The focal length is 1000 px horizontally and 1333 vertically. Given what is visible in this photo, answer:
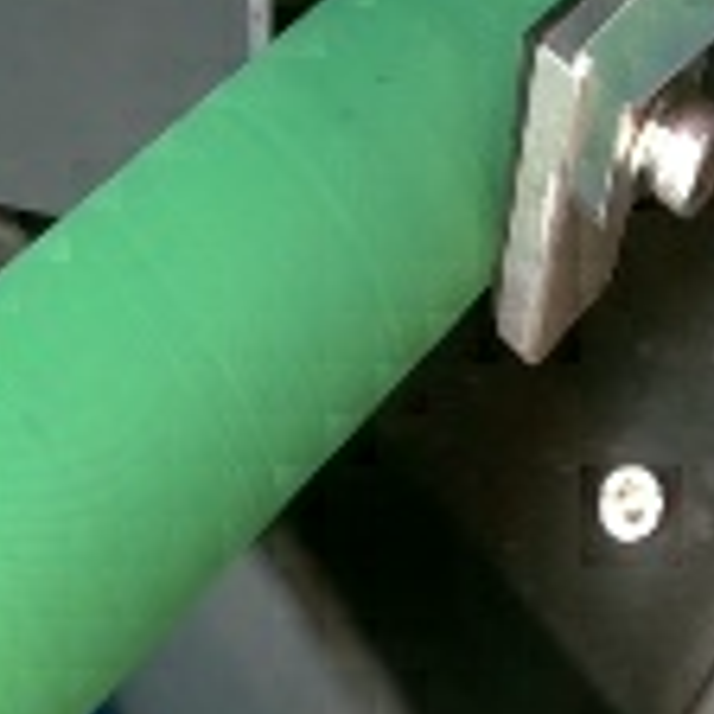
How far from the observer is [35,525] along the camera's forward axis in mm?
114

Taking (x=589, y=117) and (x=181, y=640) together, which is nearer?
(x=589, y=117)

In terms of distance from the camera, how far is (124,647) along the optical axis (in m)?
0.123

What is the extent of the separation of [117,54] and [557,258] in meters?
0.160

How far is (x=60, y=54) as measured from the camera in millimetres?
269

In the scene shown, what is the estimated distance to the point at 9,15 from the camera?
0.281 meters

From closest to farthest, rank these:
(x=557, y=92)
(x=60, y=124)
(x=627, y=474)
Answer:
1. (x=557, y=92)
2. (x=627, y=474)
3. (x=60, y=124)

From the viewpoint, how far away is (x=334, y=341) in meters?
0.132

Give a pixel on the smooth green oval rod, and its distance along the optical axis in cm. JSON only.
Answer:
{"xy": [41, 494], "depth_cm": 11.4}

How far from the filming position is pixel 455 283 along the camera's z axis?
0.470 feet

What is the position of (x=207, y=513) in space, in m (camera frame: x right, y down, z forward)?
(-0.019, 0.015, 0.125)

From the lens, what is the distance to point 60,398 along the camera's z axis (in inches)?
4.63

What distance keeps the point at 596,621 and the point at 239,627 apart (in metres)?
0.089

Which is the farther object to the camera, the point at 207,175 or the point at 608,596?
the point at 608,596

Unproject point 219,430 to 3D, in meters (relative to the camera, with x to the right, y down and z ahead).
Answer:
(-0.017, 0.007, 0.125)

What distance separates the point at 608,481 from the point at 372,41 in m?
0.070

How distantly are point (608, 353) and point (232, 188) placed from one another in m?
0.078

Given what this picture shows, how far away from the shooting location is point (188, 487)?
123mm
